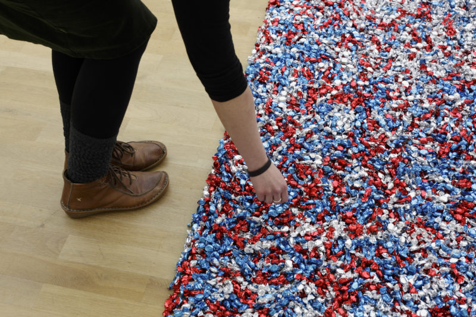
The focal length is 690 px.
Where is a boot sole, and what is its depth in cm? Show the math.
Pixel: (100, 210)
Endpoints: (66, 214), (164, 192)
Size in pixels = sqrt((164 - 66)**2 + (214 - 192)**2) = 100 px
Actual size ~ 25.1 cm
Depth = focal length * actual size / size in pixels = 690 * 25.1 / 100 = 173.2 cm
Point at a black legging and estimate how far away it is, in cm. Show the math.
Pixel: (96, 90)
Endpoints: (91, 135), (99, 59)
Size in pixels = sqrt((99 - 91)**2 + (135 - 59)**2) = 76 px
Actual size ~ 16.2 cm
Depth = focal length * actual size / size in pixels = 690 * 16.2 / 76 = 147.1 cm
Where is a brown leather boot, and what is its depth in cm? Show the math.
Pixel: (112, 192)
Endpoints: (61, 201), (167, 182)
Size in pixels = sqrt((167 - 61)**2 + (201 - 182)**2) = 108 px
Actual size ~ 26.9 cm
Depth = focal length * actual size / size in pixels = 690 * 26.9 / 108 = 171.9 cm
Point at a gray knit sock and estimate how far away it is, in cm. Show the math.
Pixel: (88, 156)
Endpoints: (79, 182), (95, 138)
Size in pixels = sqrt((95 - 79)**2 + (182 - 138)**2) = 47 px
Actual size ~ 10.7 cm
Depth = focal length * actual size / size in pixels = 690 * 10.7 / 47 = 157.1 cm
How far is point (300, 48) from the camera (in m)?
2.13
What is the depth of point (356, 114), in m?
1.93
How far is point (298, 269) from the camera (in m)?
1.62
